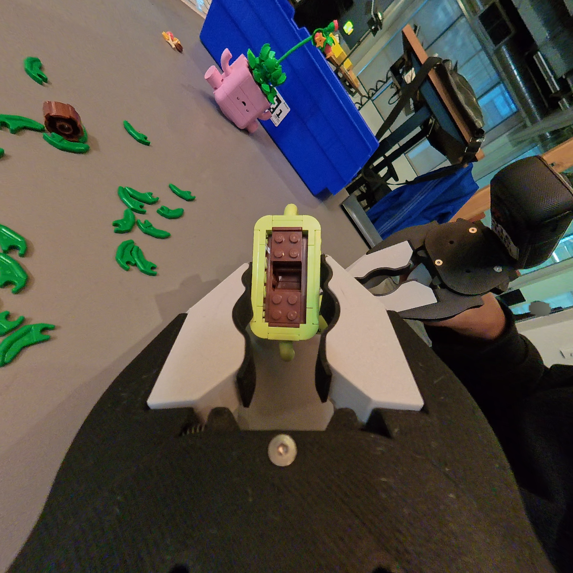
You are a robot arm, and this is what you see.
Tell me how far into the scene pixel 72,288 sits, measured from the camera.
[A] 46 mm
[B] 168 mm
[C] 71 mm
[D] 109 mm
[D]
What is the distance between pixel 476,113 and pixel 18,85, measured point to point?
[A] 4230 mm
[B] 2671 mm
[C] 1686 mm
[C]
Okay, how far behind pixel 29,475 does pixel 18,85 sit?
[A] 53 mm
[B] 95 mm
[A]
Where along the depth axis is pixel 476,113, counting from the camera?
[A] 5129 mm
[B] 2467 mm
[C] 571 mm
[D] 1187 mm
[D]
Estimate depth: pixel 285,109.
[A] 673 mm
[B] 1358 mm
[C] 334 mm
[C]
Distance of pixel 267,188 from camera < 700 mm?
[A] Yes
[B] No
[A]
What's the distance between pixel 72,288 and pixel 29,475?
[A] 140 mm
[B] 70 mm
[C] 35 mm
[D] 17 mm
[B]
What depth would a depth sensor at the camera report for pixel 41,246?
[A] 357 mm
[B] 196 mm
[C] 108 mm
[D] 59 mm
[C]
